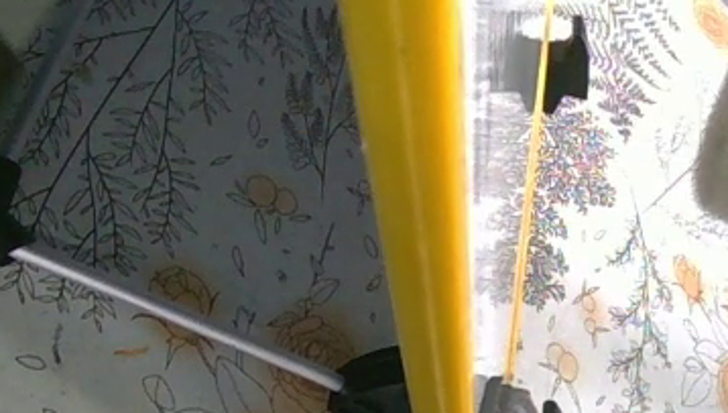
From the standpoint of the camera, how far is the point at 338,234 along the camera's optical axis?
0.269m

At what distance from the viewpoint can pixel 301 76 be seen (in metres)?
0.287

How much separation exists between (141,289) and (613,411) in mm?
167

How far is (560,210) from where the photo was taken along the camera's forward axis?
1.066 feet

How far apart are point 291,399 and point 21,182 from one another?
3.40 inches

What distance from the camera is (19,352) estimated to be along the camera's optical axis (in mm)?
208

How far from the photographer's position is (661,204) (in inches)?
14.20

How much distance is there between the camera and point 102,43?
25.3 centimetres

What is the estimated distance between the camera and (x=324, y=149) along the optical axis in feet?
0.915

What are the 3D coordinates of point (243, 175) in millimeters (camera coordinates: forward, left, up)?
(260, 34, 8)

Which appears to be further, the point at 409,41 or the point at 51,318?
the point at 51,318

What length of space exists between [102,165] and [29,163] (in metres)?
0.018

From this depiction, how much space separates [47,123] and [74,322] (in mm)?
53

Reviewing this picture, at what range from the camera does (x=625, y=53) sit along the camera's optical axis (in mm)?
393

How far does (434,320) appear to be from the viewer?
76 millimetres

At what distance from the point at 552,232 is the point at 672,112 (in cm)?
11.8

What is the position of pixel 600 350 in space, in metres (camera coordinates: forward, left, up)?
(0.306, -0.086, -0.052)

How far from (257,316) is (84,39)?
8.7 cm

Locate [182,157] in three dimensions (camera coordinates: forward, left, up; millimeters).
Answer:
(251, 49, 13)
